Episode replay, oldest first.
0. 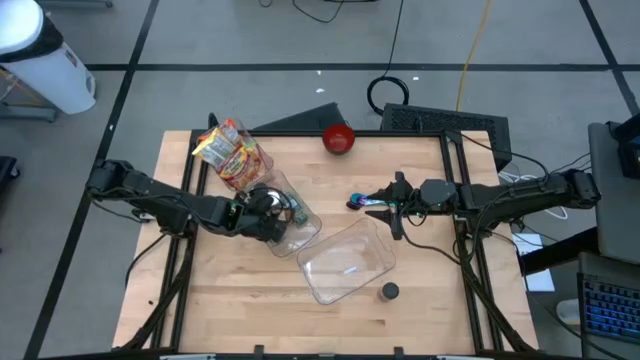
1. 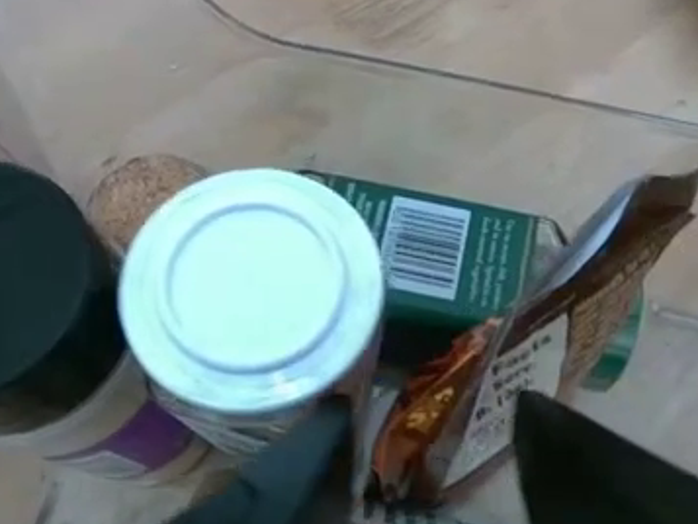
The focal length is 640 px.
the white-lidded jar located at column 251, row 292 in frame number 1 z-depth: 4.3 inches
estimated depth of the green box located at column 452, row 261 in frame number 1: 7.2 inches
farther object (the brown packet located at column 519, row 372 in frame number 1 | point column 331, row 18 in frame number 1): point column 331, row 18 in frame number 1
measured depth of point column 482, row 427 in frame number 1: 5.1 inches
